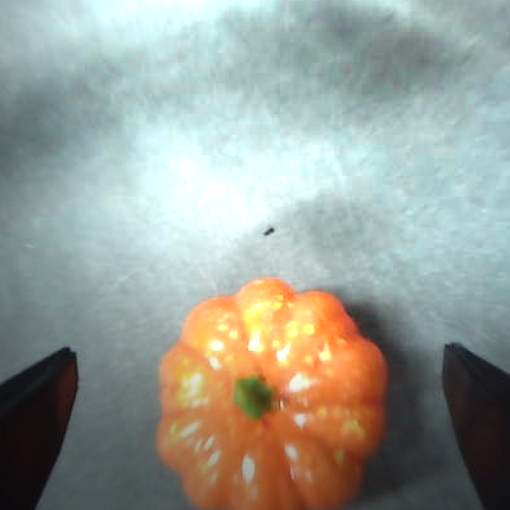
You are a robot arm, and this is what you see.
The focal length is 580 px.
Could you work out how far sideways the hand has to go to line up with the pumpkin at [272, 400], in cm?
Right by 0.3 cm.

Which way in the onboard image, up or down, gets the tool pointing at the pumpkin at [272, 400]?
Down.

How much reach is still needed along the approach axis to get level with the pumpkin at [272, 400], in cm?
5.0 cm.

